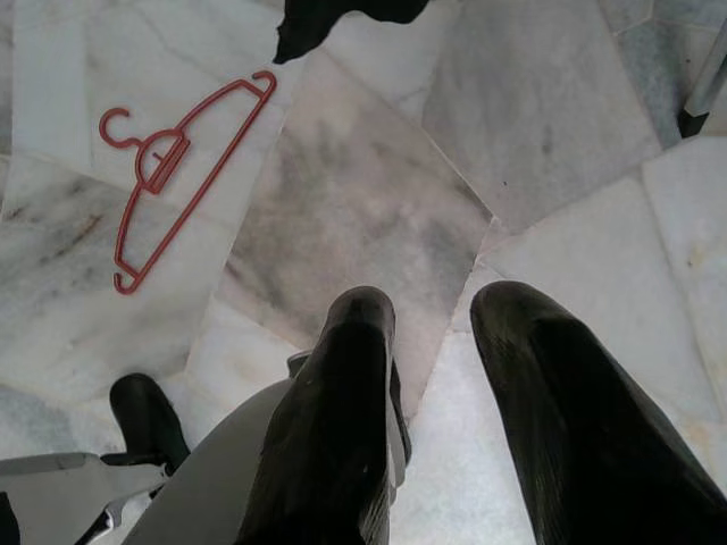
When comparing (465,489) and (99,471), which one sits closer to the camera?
(99,471)

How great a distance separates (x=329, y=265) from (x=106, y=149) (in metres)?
0.365

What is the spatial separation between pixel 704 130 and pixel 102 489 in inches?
32.93

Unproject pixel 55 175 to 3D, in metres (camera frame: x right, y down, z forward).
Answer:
(-0.449, -0.137, 0.659)

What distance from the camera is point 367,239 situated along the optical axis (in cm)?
62.9

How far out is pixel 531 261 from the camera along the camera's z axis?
2.024 feet

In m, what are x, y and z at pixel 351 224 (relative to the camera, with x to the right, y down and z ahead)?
(-0.019, -0.063, 0.631)

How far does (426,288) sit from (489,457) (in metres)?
0.238

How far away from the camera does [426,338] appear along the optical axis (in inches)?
24.38

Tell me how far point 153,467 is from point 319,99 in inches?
20.32

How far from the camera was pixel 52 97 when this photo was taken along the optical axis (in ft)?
2.176

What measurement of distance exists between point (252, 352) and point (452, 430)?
0.953 ft

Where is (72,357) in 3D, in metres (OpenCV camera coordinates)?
(-0.416, 0.123, 0.647)

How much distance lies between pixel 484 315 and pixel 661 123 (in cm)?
67.2

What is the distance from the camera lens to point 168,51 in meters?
0.653

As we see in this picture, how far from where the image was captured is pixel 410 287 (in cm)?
62.3

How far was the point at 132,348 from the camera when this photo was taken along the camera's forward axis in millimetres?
642

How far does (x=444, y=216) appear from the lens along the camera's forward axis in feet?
2.049

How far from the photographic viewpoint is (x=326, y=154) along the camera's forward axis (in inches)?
25.05

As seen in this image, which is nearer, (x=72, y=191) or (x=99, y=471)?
(x=99, y=471)
